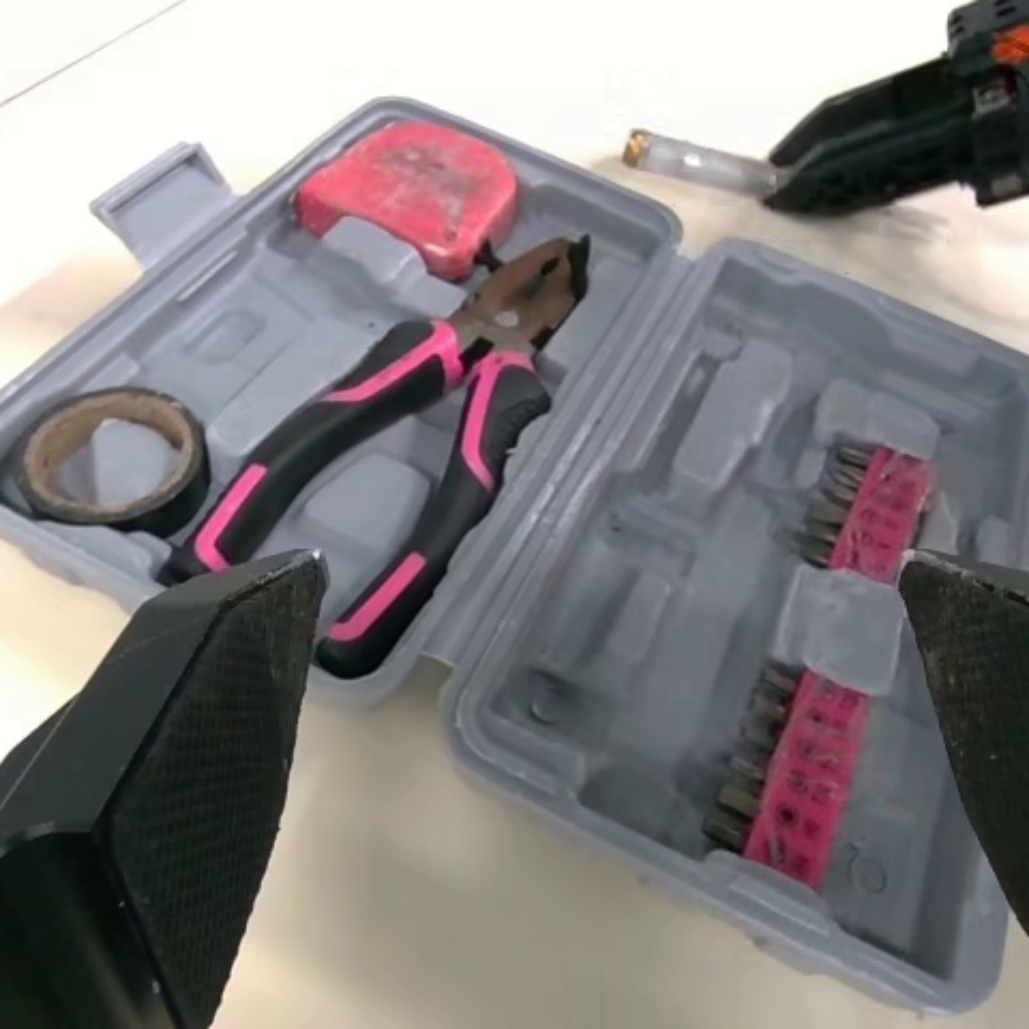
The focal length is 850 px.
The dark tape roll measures 1.7 in across.
